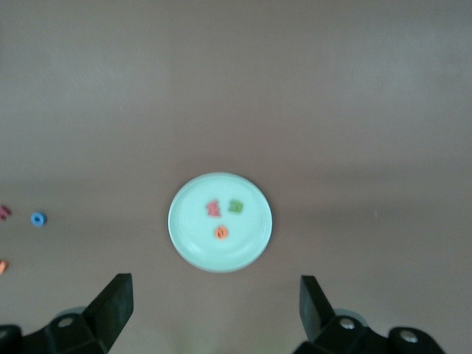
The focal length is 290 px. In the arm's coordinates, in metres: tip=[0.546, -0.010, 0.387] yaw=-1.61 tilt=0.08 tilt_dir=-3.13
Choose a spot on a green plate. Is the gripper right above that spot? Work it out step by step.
Green plate: pixel (220, 258)
Where the gripper would land: (229, 168)
Gap right in the image: about -0.023 m
Gap up in the image: about -0.185 m
Image right, in the arm's axes = (cos(yaw), sin(yaw)) = (cos(-1.61), sin(-1.61)) = (-0.039, -0.999)
Image up, in the arm's axes = (-sin(yaw), cos(yaw)) = (0.999, -0.039)
Move = gap right * image right + gap up * image up = -0.023 * (-0.039, -0.999) + (-0.185) * (0.999, -0.039) = (-0.184, 0.030) m
Target = tip + move = (0.546, -0.010) + (-0.184, 0.030) = (0.362, 0.020) m
Length of the move = sqrt((-0.184)^2 + 0.030^2) = 0.186 m
Lined up (within 0.02 m)? 0.186 >= 0.02, so no
